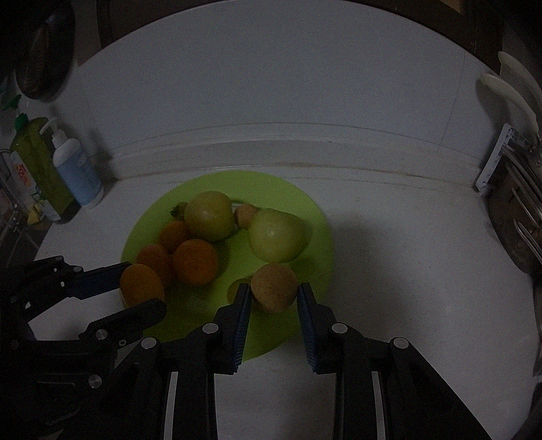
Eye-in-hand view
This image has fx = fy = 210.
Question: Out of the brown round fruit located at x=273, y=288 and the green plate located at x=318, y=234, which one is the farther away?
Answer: The green plate

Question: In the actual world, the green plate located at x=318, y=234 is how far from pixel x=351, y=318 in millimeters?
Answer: Around 84 mm

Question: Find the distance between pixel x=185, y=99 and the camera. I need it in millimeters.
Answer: Around 225 mm

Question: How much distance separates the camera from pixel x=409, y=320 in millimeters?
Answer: Around 154 mm

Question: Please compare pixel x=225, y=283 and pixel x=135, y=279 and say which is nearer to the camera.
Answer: Pixel x=135, y=279

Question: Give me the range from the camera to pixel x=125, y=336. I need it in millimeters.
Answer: Around 82 mm

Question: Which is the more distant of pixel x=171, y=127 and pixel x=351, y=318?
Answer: Pixel x=171, y=127

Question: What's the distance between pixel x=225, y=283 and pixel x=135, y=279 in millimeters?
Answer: Around 86 mm

